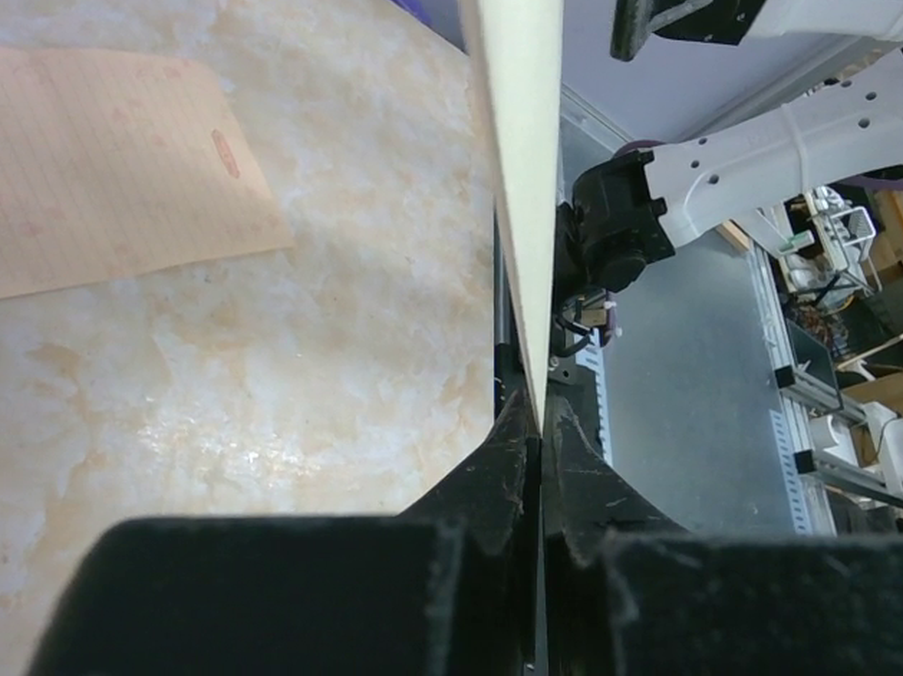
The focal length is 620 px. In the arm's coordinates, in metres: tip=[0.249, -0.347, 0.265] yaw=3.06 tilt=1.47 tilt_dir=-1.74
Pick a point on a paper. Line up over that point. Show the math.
Paper: at (95, 184)
Where the gripper would land: (215, 571)
Offset right in the picture ~ -0.116 m
Offset up in the picture ~ 0.185 m
Picture right, in the arm's axes = (cos(yaw), sin(yaw)) = (cos(3.06), sin(3.06)) = (-0.997, 0.082)
Picture up, in the arm's axes = (-sin(yaw), cos(yaw)) = (-0.082, -0.997)
Move = offset right * picture right + offset up * picture up = -0.116 * (-0.997, 0.082) + 0.185 * (-0.082, -0.997) = (0.100, -0.194) m
Goal = tip + move = (0.249, -0.347) + (0.100, -0.194) = (0.349, -0.541) m
Distance to move = sqrt(0.100**2 + (-0.194)**2) = 0.218 m
Already lined up (within 0.02 m)? 0.218 >= 0.02, so no
